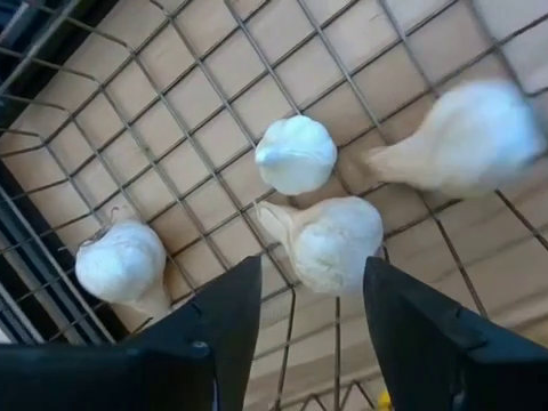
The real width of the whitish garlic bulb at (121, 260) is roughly 45 mm.
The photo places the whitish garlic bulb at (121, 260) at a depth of 190 mm.
